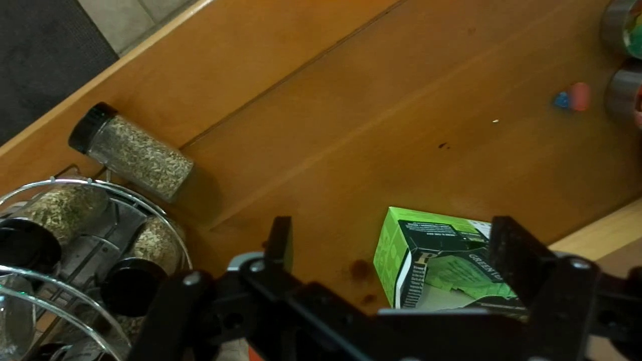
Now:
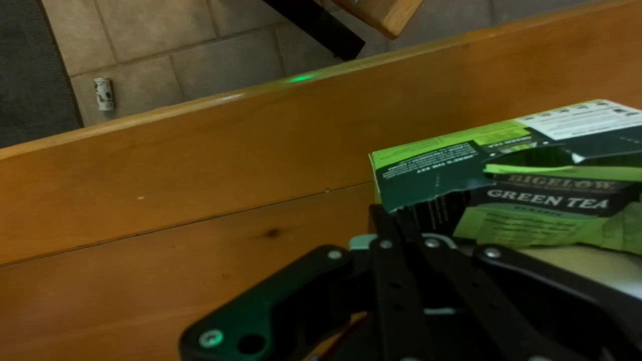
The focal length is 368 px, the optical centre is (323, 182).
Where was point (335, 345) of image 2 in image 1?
on the gripper
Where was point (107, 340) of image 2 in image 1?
[370, 136]
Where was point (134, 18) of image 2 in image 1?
out of view
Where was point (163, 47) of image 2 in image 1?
out of view
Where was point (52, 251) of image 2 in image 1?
[310, 57]
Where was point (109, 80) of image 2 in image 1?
hidden
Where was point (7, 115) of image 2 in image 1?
hidden
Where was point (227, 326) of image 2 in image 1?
on the gripper
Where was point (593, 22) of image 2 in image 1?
out of view
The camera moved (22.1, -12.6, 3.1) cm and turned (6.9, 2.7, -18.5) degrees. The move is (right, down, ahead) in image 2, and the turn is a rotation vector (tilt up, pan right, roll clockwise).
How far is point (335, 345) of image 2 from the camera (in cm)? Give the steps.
Match in image 1: it moves with the camera, so can't triangulate
Estimated depth ~ 8.7 cm
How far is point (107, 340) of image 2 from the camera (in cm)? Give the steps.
Match in image 1: (370, 136)
Lens distortion: small
Corrected for the turn = (370, 136) rotated by (-6.9, -2.7, 18.5) degrees = (357, 194)
Disparity in x = 357 - 107 = 250 px
Pixels from centre = 357 - 323 = 34 px
Depth = (focal length * move right - pixels from centre * move ahead) / disparity = (368 * 22.1 - 34 * 3.1) / 250 = (8132.8 - 105.4) / 250 = 8027.4 / 250 = 32.1 cm
